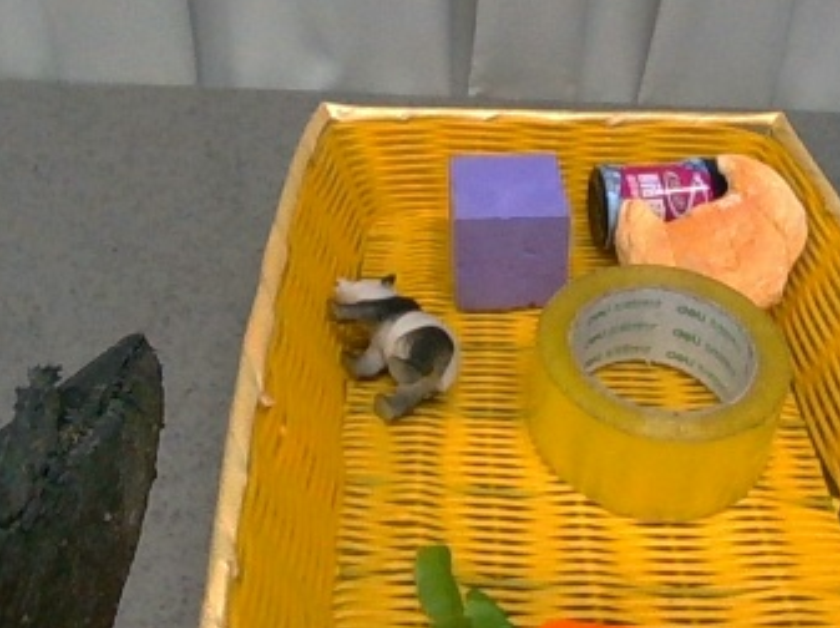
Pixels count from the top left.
**distance left right from fingers to the wide yellowish translucent tape roll near [656, 464]?
a. right: 0.063 m b. left: 0.063 m**
a

**What is the depth value of the wide yellowish translucent tape roll near [656, 464]?
a. 0.274 m b. 0.398 m**
b

